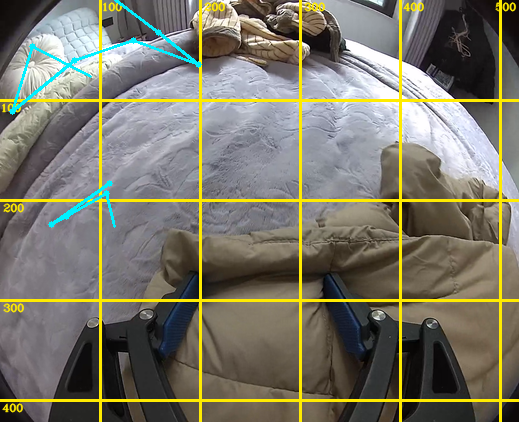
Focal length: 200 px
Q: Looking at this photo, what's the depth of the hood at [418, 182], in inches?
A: 4.3 in.
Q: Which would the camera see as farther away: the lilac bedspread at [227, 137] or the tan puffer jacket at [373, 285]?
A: The lilac bedspread.
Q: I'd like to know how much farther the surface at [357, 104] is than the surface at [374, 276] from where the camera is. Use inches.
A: 6.5 in.
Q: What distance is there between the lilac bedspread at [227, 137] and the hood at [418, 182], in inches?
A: 7.5 in.
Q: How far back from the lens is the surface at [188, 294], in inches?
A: 3.6 in.
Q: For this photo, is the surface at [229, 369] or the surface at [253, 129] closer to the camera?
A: The surface at [229, 369].
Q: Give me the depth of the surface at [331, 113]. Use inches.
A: 9.4 in.
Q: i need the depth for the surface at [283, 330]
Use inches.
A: 3.4 in.
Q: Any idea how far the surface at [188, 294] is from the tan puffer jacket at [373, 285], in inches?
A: 3.9 in.
